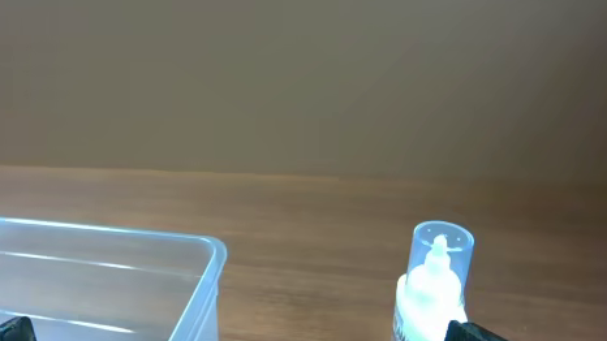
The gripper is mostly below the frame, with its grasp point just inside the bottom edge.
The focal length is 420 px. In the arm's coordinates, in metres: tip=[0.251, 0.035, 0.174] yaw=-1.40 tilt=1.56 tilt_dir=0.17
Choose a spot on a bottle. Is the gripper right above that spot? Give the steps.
Bottle: pixel (430, 284)
Where the gripper would land: below the image
Gap right in the image ≈ 0.092 m
Gap up in the image ≈ 0.111 m
Image right, in the arm's axes = (cos(yaw), sin(yaw)) = (cos(-1.40), sin(-1.40)) = (0.170, -0.985)
Image up, in the arm's axes = (-sin(yaw), cos(yaw)) = (0.985, 0.170)
Move = gap right · image right + gap up · image up = 0.092 · (0.170, -0.985) + 0.111 · (0.985, 0.170) = (0.125, -0.072) m
Target = tip + move = (0.251, 0.035) + (0.125, -0.072) = (0.376, -0.037) m
Distance to move = √(0.125² + (-0.072)²) = 0.144 m
Lined up (within 0.02 m)? 0.144 ≥ 0.02, so no
